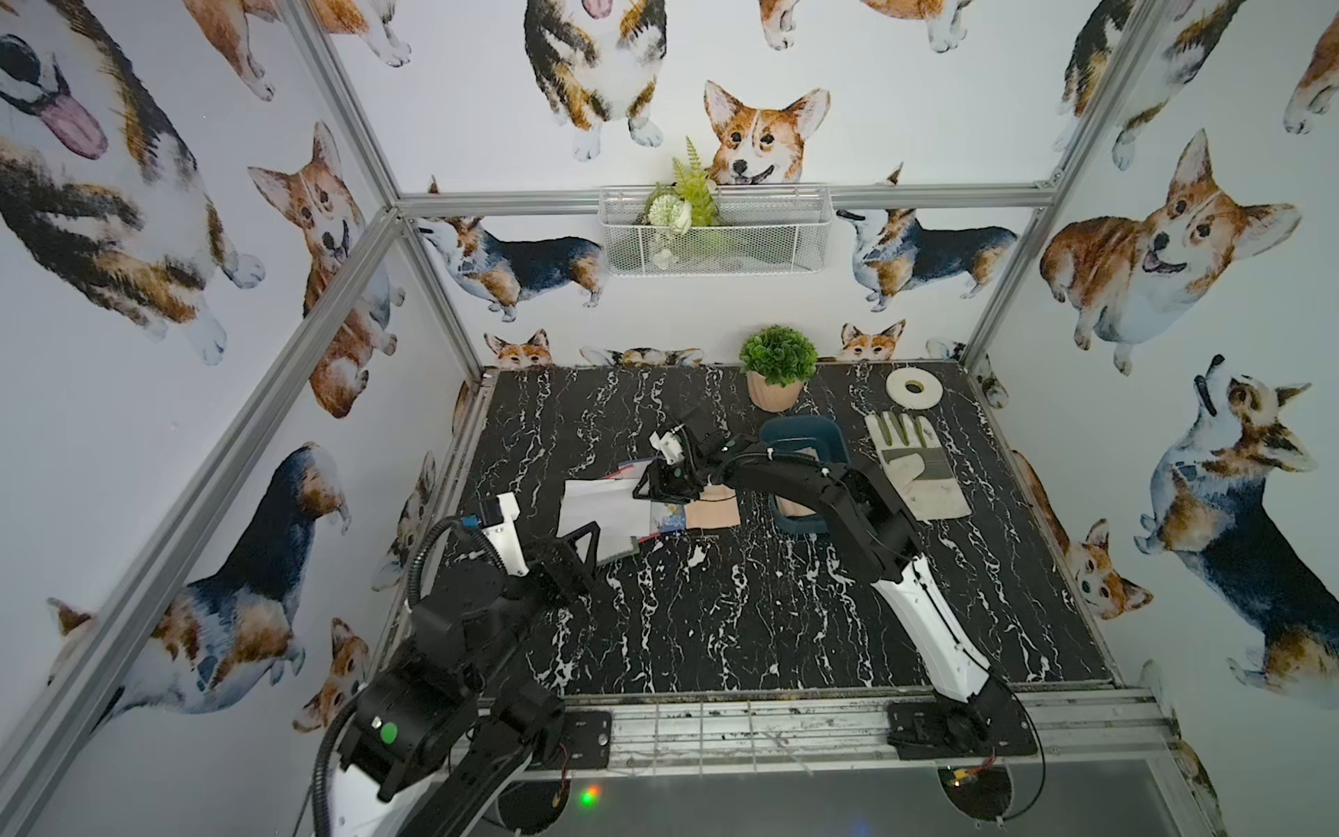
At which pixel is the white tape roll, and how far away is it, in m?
(895, 388), 1.194 m
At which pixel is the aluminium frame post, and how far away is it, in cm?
(458, 336), 115.4 cm
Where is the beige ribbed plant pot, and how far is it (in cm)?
(770, 398), 110.3 cm
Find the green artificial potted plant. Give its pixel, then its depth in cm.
(785, 356), 101.6 cm
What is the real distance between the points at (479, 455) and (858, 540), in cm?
81.2
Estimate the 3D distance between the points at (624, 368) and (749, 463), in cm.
59.5
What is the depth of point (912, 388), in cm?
119.0
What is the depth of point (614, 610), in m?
0.876
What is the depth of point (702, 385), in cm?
121.2
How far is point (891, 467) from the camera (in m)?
1.043
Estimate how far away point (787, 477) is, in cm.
68.6
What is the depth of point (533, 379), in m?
1.231
